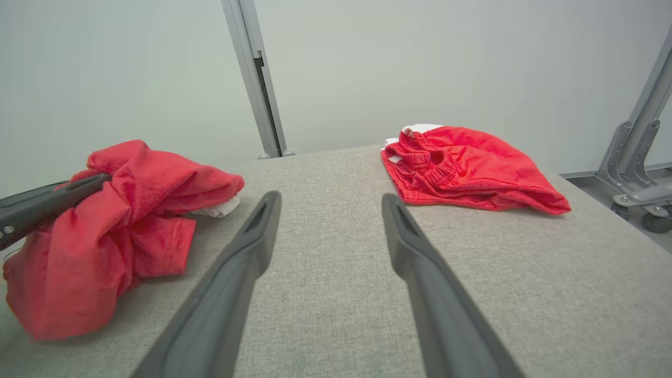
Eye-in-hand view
Find which of the spot at pixel (213,202) and the spot at pixel (343,294) lies farther from the camera.
The spot at pixel (213,202).
Under 30 centimetres from the camera, the spot at pixel (55,216)? Return a boolean.
True
does the spot at pixel (138,223) exceed 28 centimetres in distance from the camera
Return a boolean.
False
What's the z-distance of the spot at pixel (583,181) from the camera, in cm? No need to be exact. Don't use digits.
Seventy-six centimetres.
what depth is the spot at pixel (75,266) at
Use cm. No need to be exact. Don't use digits.
Fifteen centimetres.
i need the depth for the spot at pixel (375,321)
Use cm. No need to be exact. Don't use digits.
Seventeen centimetres.
